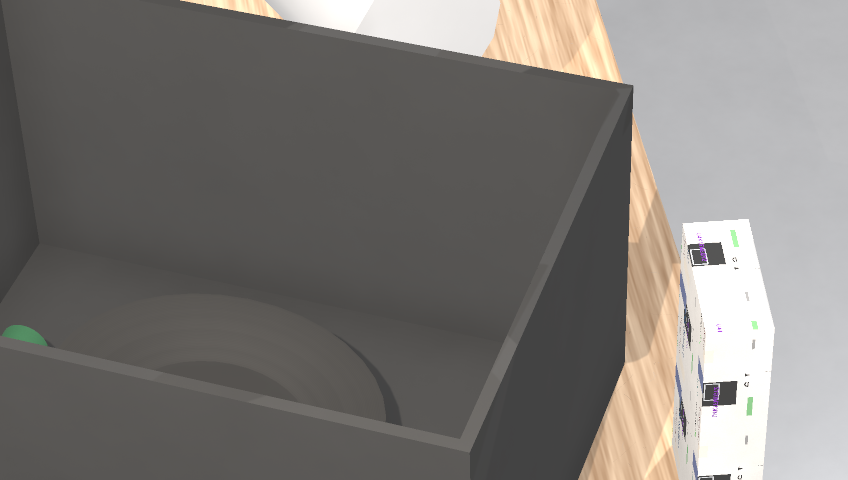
Quick one: depth of the box seen at <721, 355> (meters)? Answer in a sentence.
It's roughly 1.49 metres from the lens.
is the spot at pixel <691, 184> closer than 2.1 metres to the camera
Answer yes or no.
no
Estimate the camera's range to the spot at pixel <417, 418>. [meters] Tell me briefly.
Depth: 1.68 metres.
How big is the depth gap between the spot at pixel <644, 125> and the spot at pixel <426, 407> (meters)? Tell me briefly.
1.14 metres behind.
I'm wondering how far the box seen at <721, 355> is from the spot at pixel <417, 418>. [meters] Answer in a sentence.
I'd say 0.25 metres.
Judging from the image, how far is the spot at pixel <691, 184> from the spot at pixel <426, 407> (meters)? Tell me briefly.
Roughly 1.12 metres.
From the camera, how far is the spot at pixel <647, 384> (meters)? Tell me briefly.
Roughly 1.70 metres from the viewpoint.
